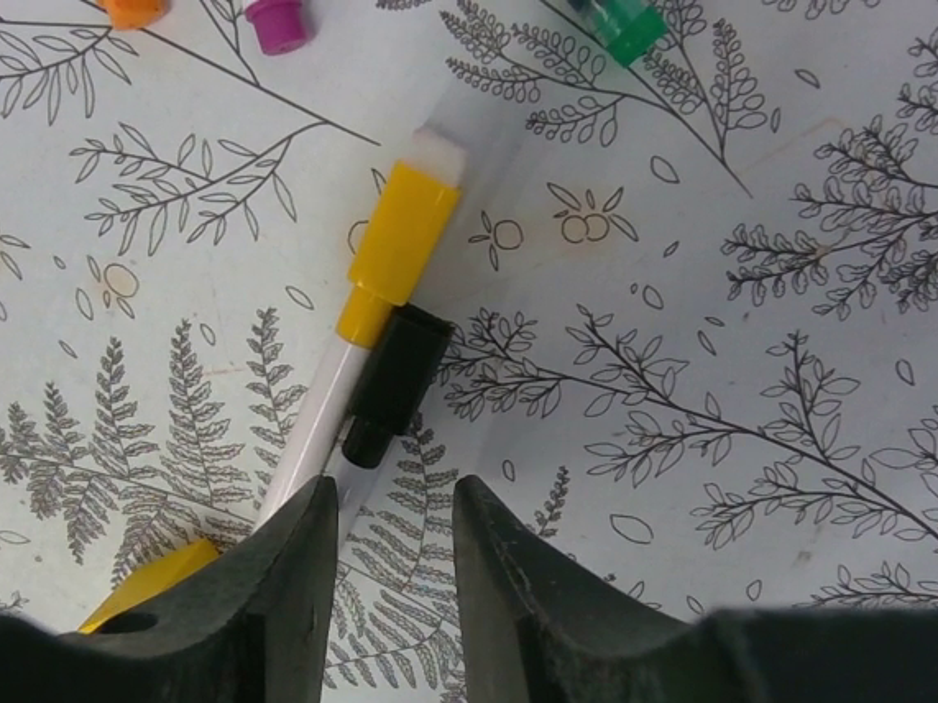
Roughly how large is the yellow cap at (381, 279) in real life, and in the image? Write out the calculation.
Actual size: about 3.5 cm
Endpoints: (353, 343), (429, 176)
Size in the image = sqrt((429 - 353)^2 + (343 - 176)^2) = 183 px
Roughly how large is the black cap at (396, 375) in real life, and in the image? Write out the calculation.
Actual size: about 3.5 cm
Endpoints: (353, 462), (428, 312)
Size in the image = sqrt((428 - 353)^2 + (462 - 312)^2) = 168 px
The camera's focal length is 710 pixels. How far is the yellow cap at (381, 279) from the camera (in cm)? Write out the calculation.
Distance = focal length * actual size / size in the image = 710 * 3.5 / 183 = 13.6 cm
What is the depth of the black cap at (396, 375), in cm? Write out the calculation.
Distance = focal length * actual size / size in the image = 710 * 3.5 / 168 = 14.8 cm
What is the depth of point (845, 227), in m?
0.129
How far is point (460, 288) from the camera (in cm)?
14.4
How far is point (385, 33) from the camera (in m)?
0.131
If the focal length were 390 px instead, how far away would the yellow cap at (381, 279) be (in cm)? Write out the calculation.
Distance = focal length * actual size / size in the image = 390 * 3.5 / 183 = 7.5 cm
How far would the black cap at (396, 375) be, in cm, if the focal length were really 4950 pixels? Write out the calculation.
Distance = focal length * actual size / size in the image = 4950 * 3.5 / 168 = 103.1 cm
